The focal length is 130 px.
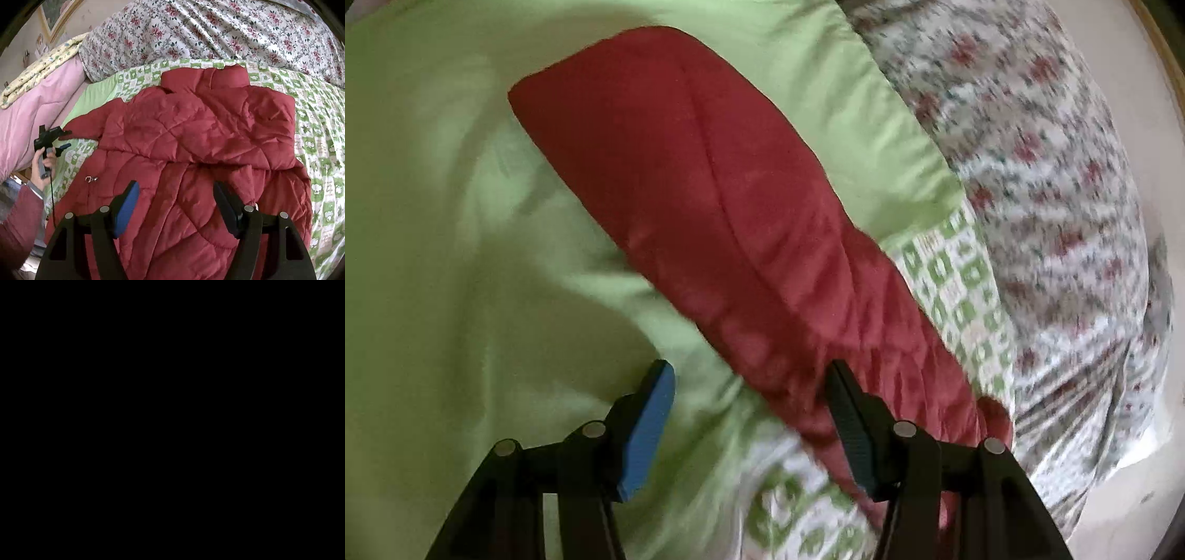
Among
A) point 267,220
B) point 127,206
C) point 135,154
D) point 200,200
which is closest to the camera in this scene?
point 267,220

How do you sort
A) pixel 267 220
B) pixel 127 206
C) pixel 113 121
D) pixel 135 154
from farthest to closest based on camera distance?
pixel 113 121, pixel 135 154, pixel 127 206, pixel 267 220

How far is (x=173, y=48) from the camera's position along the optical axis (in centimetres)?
38.6

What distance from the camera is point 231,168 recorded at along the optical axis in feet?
0.574

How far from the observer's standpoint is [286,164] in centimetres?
14.2

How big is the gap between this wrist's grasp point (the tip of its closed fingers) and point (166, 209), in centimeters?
7.4

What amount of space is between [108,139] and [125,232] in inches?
8.52

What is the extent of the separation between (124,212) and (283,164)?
0.205 metres

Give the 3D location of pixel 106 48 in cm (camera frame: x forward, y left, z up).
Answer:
(43.1, 32.1, 46.4)

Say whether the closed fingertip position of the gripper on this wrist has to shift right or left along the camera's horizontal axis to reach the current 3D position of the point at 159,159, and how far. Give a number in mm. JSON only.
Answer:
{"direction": "left", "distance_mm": 28}

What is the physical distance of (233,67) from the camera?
29.6 centimetres

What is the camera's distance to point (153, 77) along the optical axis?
1.558 ft

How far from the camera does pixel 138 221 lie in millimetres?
180

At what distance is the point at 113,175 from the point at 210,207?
0.188 meters

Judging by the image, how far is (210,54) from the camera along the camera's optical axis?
377mm

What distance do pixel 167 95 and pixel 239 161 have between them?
0.203m

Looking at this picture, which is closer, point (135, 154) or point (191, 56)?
point (135, 154)

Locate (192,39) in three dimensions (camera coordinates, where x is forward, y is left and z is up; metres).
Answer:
(0.339, -0.061, 0.373)

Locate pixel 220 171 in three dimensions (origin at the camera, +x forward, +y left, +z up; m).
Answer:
(0.183, -0.066, -0.036)

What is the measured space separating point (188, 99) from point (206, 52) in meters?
0.280

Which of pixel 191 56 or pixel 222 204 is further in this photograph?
pixel 191 56

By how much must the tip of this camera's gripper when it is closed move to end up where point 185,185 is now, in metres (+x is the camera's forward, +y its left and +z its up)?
(0.062, -0.015, -0.020)

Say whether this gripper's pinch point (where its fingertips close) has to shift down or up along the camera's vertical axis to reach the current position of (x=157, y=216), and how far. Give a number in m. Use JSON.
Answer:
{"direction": "down", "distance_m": 0.065}

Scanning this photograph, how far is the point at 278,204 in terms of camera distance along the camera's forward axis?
120 millimetres

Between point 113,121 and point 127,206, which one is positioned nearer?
point 127,206

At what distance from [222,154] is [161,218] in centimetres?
12.8

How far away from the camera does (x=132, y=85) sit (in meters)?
0.518
